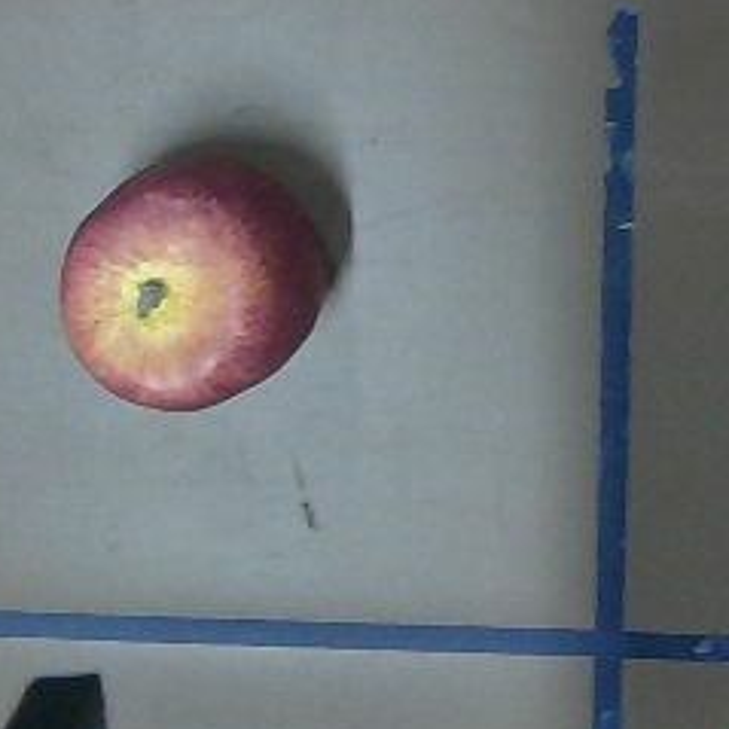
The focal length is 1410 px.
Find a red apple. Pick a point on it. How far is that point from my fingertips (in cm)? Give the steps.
Where the fingertips would meet: pixel (529, 699), depth ~ 16.0 cm
Red apple: pixel (199, 269), depth ~ 40.7 cm
Ahead = object depth - fingertip depth = 40.7 - 16.0 = 24.7 cm
Right of the fingertips ~ -7.6 cm
Down from the fingertips ~ -3.5 cm
Distance = sqrt(ahead**2 + right**2 + down**2) = sqrt(24.7**2 + (-7.6)**2 + (-3.5)**2) = 26.1 cm
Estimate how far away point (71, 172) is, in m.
0.465
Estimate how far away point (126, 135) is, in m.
0.461
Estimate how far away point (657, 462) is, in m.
0.472
